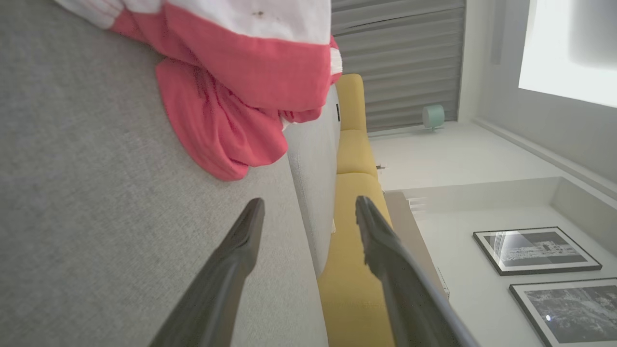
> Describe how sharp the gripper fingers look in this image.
The gripper fingers look somewhat blurry and out of focus.
> Give me the direct distance from the surface at <417, 24> to the garment seen at <231, 96>. [cm] A rough figure will do.
394
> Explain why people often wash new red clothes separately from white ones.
The red dye can bleed in the wash and tint the white clothes pink.
> Pick the nearer of the garment seen at <231, 96> and the surface at <417, 24>.
garment seen at <231, 96>
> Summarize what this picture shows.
A gripper's two dark fingers reach over a grey fabric surface with a red and white cloth item on it, in a room with yellow upholstered seating, a pale green lamp and framed pictures on the wall.
